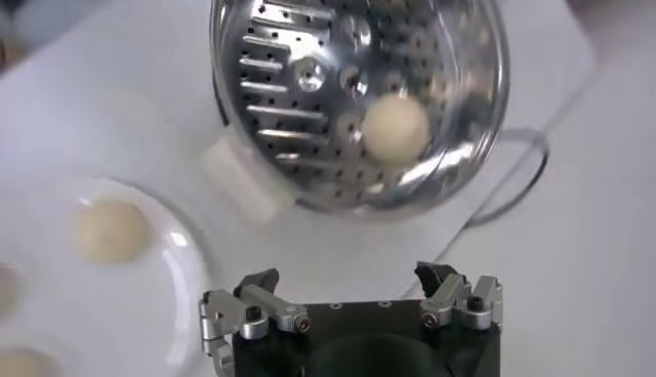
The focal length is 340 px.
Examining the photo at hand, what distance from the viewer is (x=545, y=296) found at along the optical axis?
67.4cm

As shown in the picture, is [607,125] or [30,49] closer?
[30,49]

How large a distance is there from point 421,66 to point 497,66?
82 mm

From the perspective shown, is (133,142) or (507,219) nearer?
(133,142)

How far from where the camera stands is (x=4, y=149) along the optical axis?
39.4 centimetres

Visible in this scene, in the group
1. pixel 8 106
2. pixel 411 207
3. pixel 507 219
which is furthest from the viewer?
pixel 507 219

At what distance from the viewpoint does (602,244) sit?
0.709 meters

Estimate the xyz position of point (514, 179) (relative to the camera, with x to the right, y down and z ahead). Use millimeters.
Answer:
(339, -28, 622)

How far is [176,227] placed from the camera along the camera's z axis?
0.447 metres

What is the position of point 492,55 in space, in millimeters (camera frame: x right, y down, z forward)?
(170, -146, 352)

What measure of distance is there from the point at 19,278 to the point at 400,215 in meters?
0.455

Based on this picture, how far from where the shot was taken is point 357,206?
13.98 inches

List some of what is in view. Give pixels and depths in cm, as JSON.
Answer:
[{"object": "plate baozi", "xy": [110, 229], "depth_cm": 42.9}, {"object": "steamer", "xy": [338, 93], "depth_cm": 37.3}]

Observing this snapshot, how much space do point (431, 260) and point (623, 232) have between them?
467 millimetres

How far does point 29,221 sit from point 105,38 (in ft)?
0.800

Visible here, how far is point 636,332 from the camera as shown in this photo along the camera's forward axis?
2.450 ft

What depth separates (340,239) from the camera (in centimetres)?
54.1

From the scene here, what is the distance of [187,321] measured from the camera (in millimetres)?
465
